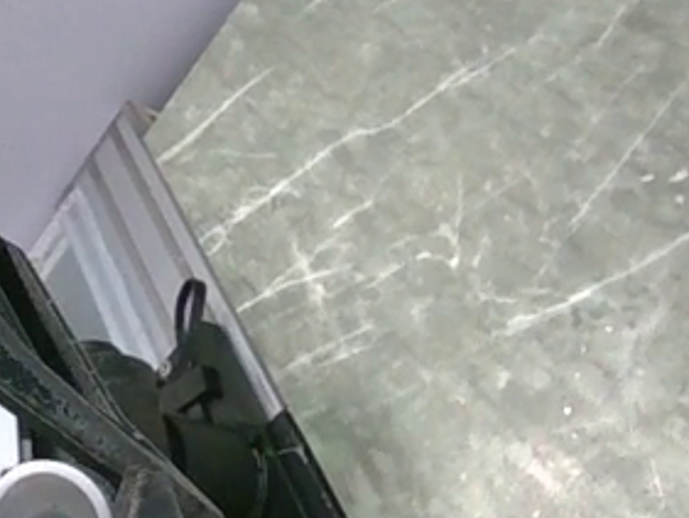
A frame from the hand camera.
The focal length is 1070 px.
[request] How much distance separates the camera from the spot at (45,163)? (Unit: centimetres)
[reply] 73.5 centimetres
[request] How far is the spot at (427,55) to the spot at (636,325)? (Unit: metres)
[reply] 0.188 metres
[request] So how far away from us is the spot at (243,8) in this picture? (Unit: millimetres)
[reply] 683 millimetres
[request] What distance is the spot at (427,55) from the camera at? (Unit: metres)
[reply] 0.570 metres
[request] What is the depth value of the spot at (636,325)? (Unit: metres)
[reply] 0.456 metres
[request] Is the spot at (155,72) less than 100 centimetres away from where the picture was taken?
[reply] yep
